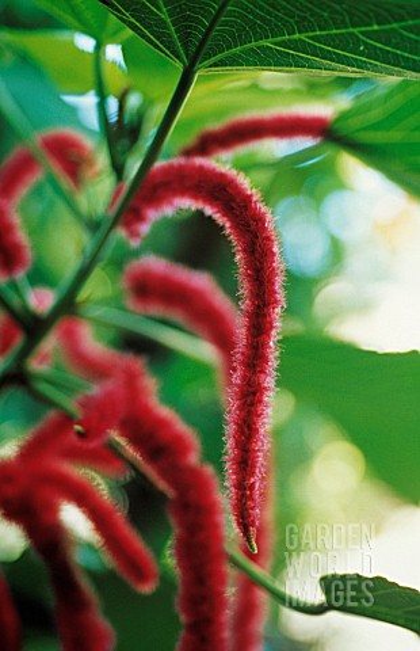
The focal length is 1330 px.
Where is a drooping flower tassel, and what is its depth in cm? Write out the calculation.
Position in the image: (255, 308)
Edge pixels: (201, 159), (255, 549)
Size in the image = sqrt((255 - 201)^2 + (549 - 159)^2) = 394 px
Actual size ≈ 13.8 cm
Distance = focal length * actual size / size in the image = 1330 * 13.8 / 394 = 46.6 cm
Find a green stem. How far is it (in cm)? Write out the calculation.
Position in the image: (151, 331)
Edge pixels: (80, 307), (216, 356)
Size in the image = sqrt((216 - 80)^2 + (356 - 307)^2) = 145 px
Actual size ≈ 7.8 cm
Distance = focal length * actual size / size in the image = 1330 * 7.8 / 145 = 71.5 cm
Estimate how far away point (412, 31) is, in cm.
47.6
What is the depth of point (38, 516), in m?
0.58
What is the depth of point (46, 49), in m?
0.76
